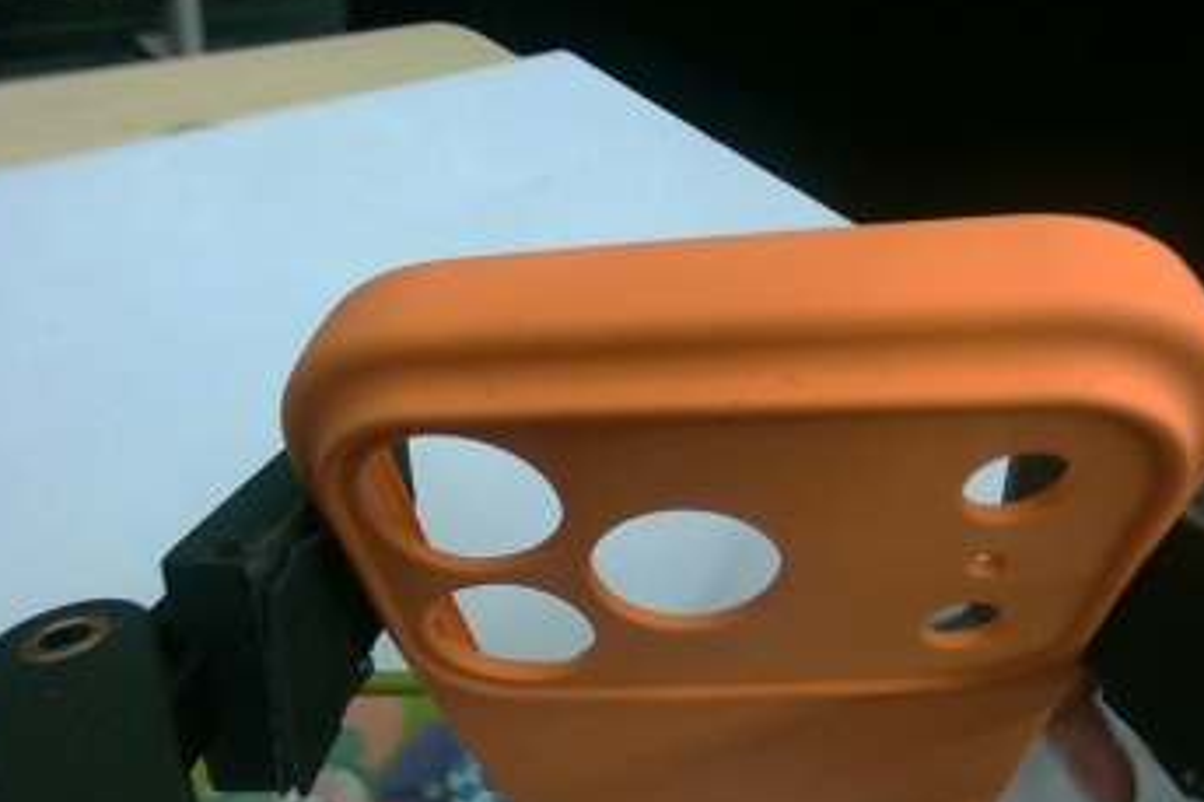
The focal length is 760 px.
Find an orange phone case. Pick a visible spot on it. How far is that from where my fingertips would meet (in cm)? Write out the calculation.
Where the fingertips would meet: pixel (709, 442), depth ≈ 11.2 cm
Orange phone case: pixel (740, 415), depth ≈ 5.4 cm
Forward = object depth − fingertip depth = 5.4 − 11.2 = -5.8 cm
Right of the fingertips ≈ -0.3 cm
Down from the fingertips ≈ -0.5 cm
Total distance = √(forward² + right² + down²) = √((-5.8)² + (-0.3)² + (-0.5)²) = 5.8 cm
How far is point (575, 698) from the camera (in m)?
0.08
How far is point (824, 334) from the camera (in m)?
0.05
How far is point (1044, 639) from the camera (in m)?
0.07
